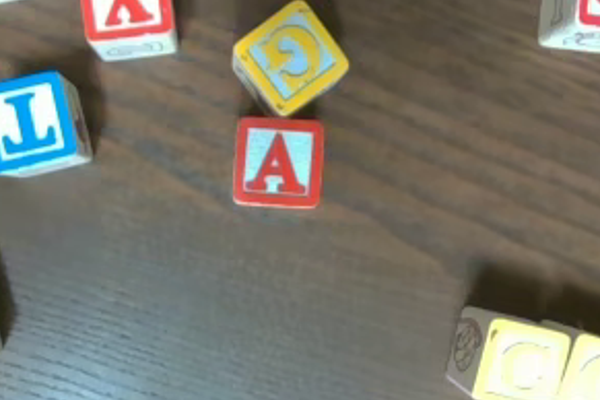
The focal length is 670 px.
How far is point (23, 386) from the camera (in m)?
0.261
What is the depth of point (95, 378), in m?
0.262
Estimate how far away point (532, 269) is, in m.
0.264
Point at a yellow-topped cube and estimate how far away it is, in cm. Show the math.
Pixel: (289, 60)
Edges: (250, 90), (326, 33)
Size in the image = sqrt((326 - 250)^2 + (90 - 33)^2) = 95 px
True size ≈ 3.2 cm
Distance = focal length * true size / size in the image = 670 * 3.2 / 95 = 22.6 cm
